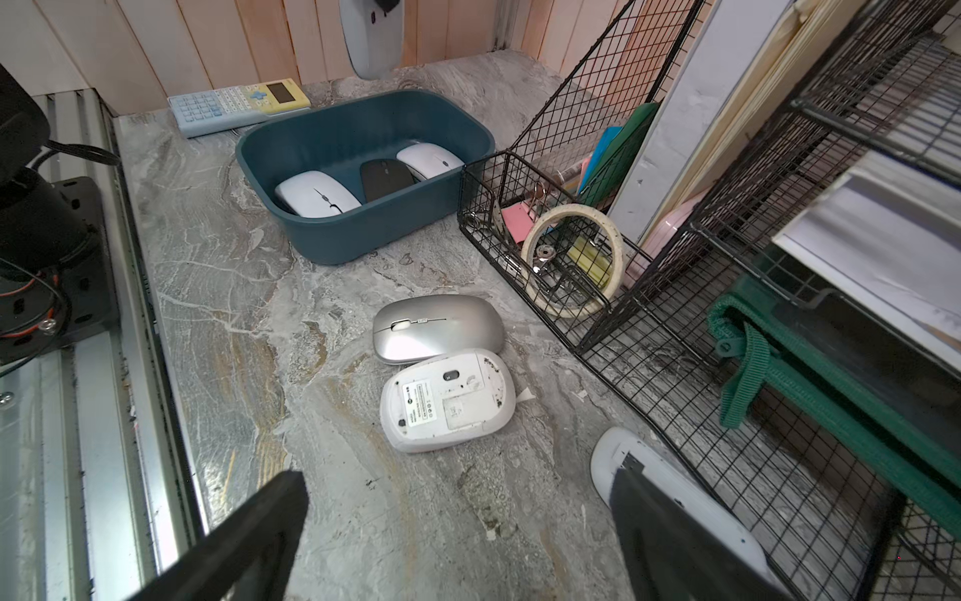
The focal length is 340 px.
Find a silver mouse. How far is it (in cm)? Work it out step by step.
Pixel: (425, 326)
Edges: (372, 334), (501, 319)
Size in the image = √((501 − 372)² + (334 − 319)²) = 130 px
Real size ≈ 11.0 cm
Distance = focal length × real size ÷ size in the image = 340 × 11.0 ÷ 130 = 28.8 cm
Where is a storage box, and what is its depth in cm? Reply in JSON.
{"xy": [332, 138], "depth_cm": 38.8}
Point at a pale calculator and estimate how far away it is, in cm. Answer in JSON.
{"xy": [221, 109], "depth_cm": 44.7}
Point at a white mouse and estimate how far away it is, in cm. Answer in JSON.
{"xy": [312, 193], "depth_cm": 35.6}
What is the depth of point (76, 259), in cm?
28.7
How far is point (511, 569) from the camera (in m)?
0.211
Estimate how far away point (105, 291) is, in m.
0.281
